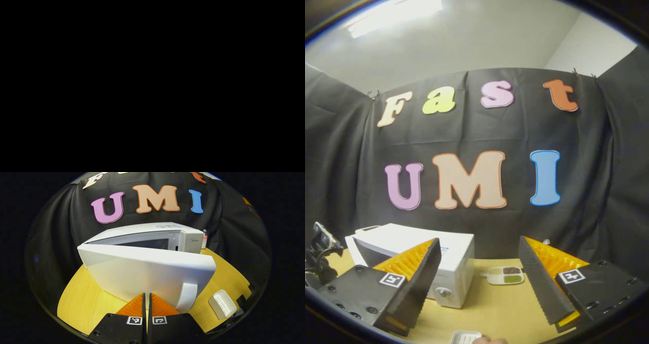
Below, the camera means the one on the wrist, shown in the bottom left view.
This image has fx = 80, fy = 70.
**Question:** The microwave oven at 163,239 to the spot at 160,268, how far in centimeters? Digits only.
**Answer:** 18.2

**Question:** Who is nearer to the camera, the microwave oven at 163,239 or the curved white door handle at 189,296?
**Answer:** curved white door handle

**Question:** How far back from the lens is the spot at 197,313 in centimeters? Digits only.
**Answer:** 19.1

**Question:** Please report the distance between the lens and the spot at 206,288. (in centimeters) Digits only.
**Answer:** 28.2

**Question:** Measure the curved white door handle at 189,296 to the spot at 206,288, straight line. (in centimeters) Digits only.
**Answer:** 27.8

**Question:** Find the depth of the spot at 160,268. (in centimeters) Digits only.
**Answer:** 10.6

